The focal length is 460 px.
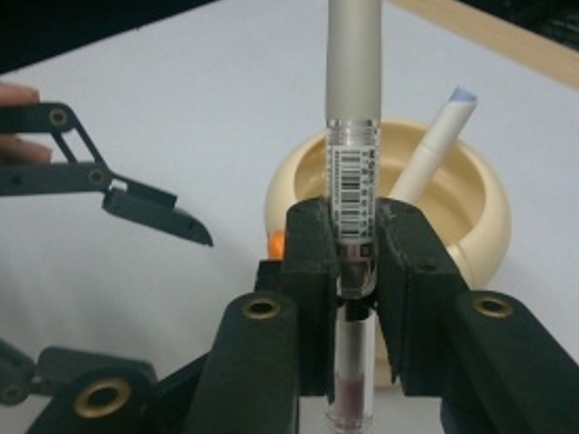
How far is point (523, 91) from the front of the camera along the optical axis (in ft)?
1.252

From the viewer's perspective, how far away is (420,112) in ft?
1.219

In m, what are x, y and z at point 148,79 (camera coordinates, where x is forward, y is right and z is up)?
(0.421, -0.128, 0.126)

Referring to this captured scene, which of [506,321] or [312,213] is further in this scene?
[312,213]

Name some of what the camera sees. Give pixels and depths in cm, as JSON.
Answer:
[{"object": "grey-capped pen", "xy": [354, 106], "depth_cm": 9.0}]

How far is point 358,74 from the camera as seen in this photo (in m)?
0.089

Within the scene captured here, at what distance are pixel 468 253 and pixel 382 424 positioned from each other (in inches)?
4.04

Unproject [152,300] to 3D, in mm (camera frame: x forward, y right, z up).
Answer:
(269, -79, -48)

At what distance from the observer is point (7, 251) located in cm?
29.9

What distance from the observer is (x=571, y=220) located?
0.287m

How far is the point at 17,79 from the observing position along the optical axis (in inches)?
17.06

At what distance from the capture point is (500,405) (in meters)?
0.054

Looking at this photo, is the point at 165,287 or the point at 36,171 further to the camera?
the point at 165,287

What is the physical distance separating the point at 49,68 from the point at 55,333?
290mm

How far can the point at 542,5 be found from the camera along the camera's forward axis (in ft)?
5.189

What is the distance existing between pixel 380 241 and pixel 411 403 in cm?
15.9

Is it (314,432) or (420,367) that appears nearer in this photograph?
(420,367)

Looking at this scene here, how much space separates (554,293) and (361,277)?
0.687ft
